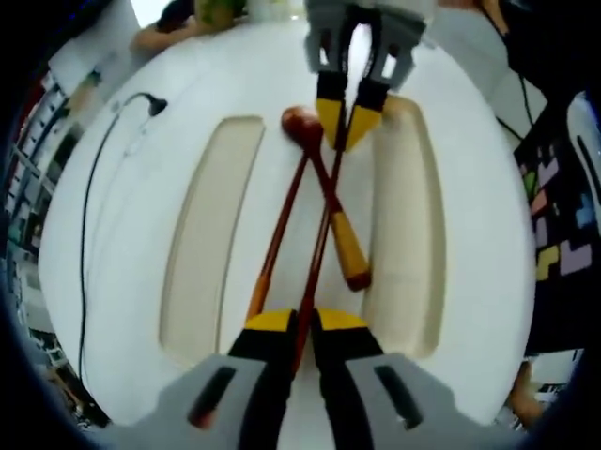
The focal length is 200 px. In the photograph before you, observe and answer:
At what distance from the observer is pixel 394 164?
6.23 inches

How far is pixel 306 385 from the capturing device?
0.102 m

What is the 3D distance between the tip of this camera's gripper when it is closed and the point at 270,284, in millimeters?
24

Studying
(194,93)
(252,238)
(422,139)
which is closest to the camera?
(252,238)

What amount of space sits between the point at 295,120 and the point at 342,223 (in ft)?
0.348

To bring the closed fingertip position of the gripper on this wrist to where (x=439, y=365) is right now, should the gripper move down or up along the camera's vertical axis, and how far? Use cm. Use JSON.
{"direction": "down", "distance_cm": 6.4}

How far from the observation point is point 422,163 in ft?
0.518

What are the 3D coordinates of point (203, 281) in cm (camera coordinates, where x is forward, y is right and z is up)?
(12.9, -7.7, -4.4)

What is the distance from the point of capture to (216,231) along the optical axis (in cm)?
14.2

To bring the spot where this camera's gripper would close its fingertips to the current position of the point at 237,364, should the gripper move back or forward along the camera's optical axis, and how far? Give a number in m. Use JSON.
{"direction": "back", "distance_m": 0.073}

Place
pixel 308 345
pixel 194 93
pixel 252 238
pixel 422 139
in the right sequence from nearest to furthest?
pixel 308 345 → pixel 252 238 → pixel 422 139 → pixel 194 93

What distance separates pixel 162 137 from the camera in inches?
7.38

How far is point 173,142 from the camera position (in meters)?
0.181

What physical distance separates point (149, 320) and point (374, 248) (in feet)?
0.651

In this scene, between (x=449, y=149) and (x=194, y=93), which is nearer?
(x=449, y=149)

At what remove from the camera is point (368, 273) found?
122 mm

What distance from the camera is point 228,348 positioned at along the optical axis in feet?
0.368

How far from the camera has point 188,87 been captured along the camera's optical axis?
0.231 metres

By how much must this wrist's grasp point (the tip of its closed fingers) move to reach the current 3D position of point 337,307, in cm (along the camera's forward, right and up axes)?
(-0.3, 2.3, -0.6)

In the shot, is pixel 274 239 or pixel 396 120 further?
pixel 396 120

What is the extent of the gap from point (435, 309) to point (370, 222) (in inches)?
3.37

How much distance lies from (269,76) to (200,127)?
0.411 feet

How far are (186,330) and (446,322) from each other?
204mm

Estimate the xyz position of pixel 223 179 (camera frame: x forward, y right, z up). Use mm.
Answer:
(158, -72, 38)

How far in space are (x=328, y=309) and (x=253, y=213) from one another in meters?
0.089

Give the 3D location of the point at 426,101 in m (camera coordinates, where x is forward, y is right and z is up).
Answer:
(0.201, 0.170, 0.172)

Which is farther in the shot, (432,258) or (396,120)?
(396,120)
